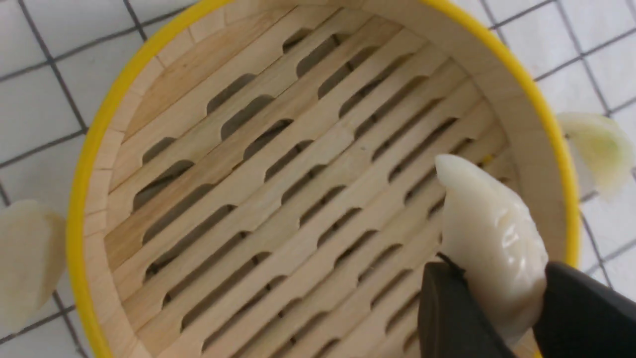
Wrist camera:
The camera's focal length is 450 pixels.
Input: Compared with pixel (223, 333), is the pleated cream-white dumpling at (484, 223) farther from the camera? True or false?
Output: false
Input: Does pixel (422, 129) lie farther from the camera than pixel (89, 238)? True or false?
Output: true
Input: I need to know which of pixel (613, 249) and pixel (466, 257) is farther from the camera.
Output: pixel (613, 249)
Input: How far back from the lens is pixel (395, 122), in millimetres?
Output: 260 mm
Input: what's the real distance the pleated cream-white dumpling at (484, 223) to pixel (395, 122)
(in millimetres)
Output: 156 mm
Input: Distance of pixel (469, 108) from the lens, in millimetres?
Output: 261 mm
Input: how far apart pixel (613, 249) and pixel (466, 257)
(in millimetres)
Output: 259 mm
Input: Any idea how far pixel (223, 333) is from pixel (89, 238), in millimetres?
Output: 83 mm
